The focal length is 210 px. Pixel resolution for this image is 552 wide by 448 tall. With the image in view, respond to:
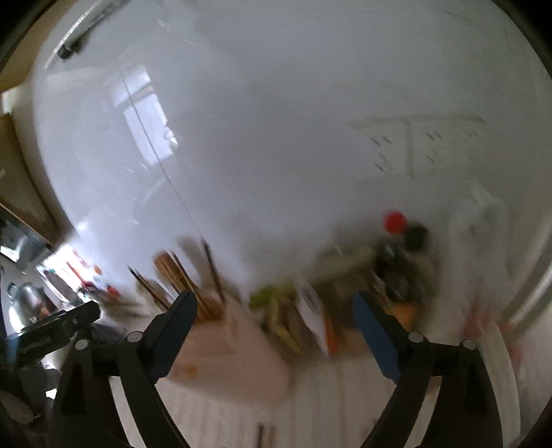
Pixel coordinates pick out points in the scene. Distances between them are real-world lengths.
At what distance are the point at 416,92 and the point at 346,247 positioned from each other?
0.975 ft

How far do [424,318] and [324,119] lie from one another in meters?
0.372

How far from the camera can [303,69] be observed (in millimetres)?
202

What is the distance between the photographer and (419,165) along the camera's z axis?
0.897ft

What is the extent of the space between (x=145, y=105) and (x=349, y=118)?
296 millimetres

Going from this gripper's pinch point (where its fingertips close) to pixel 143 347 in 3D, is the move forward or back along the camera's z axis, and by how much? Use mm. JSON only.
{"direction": "back", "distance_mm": 60}

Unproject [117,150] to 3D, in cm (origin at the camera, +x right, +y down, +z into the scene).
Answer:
(-26.6, -15.2, 25.6)

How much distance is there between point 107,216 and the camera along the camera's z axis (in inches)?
13.23

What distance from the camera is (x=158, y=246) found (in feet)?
1.258

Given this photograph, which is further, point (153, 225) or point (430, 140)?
point (153, 225)

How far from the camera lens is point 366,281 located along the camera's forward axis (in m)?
0.319

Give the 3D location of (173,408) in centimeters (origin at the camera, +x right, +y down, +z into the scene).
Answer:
(-21.3, 35.1, 29.5)

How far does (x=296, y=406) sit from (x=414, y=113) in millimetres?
515

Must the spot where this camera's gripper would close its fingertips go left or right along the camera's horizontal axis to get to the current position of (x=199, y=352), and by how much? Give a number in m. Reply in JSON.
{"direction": "left", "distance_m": 0.094}

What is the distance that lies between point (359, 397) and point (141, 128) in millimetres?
556

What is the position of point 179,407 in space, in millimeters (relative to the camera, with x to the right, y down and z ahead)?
(-197, 345, 295)

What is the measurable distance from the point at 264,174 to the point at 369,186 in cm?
16.6

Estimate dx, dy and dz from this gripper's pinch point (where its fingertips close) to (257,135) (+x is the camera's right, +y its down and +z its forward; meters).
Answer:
(-0.026, -0.180, 0.134)

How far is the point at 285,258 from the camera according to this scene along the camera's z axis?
396 millimetres

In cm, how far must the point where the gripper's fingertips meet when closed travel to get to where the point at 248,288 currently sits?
33.0

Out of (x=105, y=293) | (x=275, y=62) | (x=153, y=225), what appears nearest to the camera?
(x=275, y=62)

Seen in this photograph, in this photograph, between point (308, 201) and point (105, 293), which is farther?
point (105, 293)

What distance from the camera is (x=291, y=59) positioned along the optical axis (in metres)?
0.194

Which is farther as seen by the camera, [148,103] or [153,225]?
[153,225]

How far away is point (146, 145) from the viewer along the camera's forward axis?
0.852 feet

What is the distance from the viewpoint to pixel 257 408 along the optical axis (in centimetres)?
29.1

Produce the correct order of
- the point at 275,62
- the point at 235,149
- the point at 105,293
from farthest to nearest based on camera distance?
1. the point at 105,293
2. the point at 235,149
3. the point at 275,62
